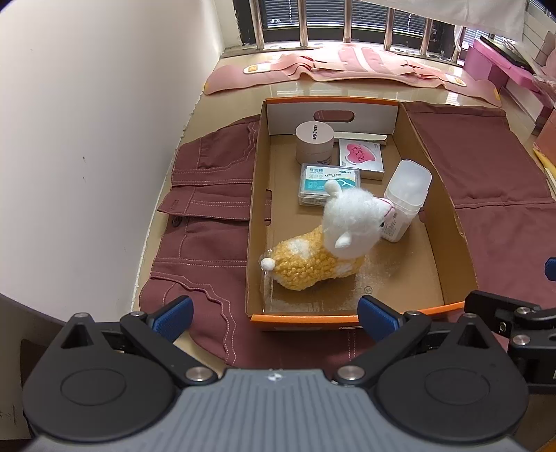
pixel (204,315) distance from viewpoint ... 261 mm
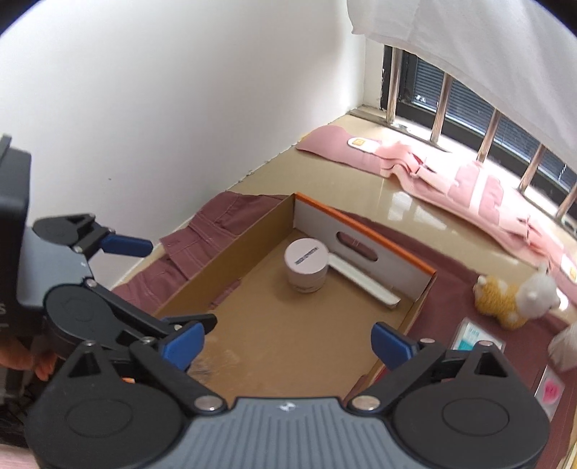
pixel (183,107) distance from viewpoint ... 332 mm
